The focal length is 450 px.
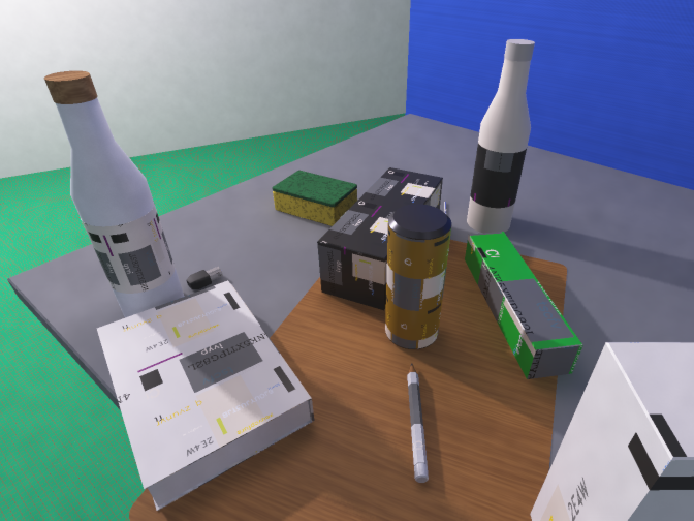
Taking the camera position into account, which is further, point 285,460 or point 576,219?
point 576,219

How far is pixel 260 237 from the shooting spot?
59.7 centimetres

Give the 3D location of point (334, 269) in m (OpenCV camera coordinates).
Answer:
(-0.012, 0.009, 0.472)

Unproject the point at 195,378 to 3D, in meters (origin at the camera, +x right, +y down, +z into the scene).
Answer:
(-0.121, 0.095, 0.374)

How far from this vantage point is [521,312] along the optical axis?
406mm

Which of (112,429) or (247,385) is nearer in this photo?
(247,385)

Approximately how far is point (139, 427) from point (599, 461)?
0.30 m

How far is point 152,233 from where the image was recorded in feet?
1.42

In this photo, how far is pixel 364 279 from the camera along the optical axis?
0.46 metres

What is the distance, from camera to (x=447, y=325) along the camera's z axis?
17.78 inches

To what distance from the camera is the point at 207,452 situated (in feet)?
1.05

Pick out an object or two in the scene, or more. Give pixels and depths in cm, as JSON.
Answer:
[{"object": "plug", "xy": [203, 278], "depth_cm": 51.1}, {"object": "sponge", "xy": [314, 196], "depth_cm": 60.5}, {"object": "bottle", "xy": [502, 145], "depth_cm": 51.5}, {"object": "pencil", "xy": [417, 427], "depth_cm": 34.9}]

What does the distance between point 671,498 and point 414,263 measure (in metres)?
0.23

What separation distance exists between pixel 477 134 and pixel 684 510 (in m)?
0.80

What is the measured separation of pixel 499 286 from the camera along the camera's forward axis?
0.44 m

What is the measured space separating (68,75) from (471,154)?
2.048 ft

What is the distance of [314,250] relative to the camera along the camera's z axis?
22.38 inches

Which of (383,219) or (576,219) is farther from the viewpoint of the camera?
(576,219)
